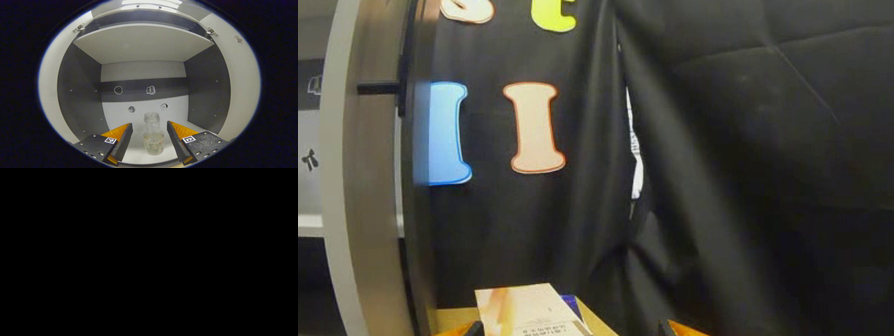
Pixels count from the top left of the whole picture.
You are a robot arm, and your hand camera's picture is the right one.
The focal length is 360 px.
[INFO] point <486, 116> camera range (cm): 88.5
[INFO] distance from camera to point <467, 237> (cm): 84.8
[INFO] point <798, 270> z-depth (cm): 63.9
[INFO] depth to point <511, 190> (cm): 90.6
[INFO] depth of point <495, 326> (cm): 53.7
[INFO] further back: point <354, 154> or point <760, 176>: point <760, 176>
